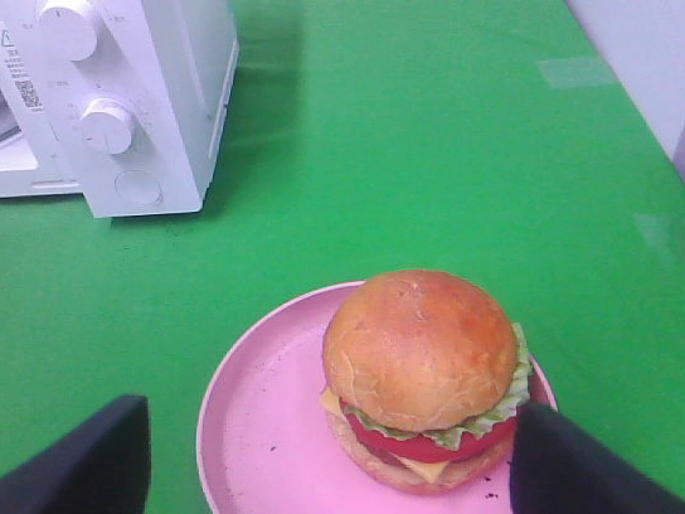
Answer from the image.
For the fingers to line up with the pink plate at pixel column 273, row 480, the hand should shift 0.034 meters left.
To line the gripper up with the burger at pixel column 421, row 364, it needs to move 0.047 meters right.
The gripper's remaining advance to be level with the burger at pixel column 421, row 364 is 0.185 meters.
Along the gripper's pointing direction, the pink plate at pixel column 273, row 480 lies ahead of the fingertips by 0.215 meters.
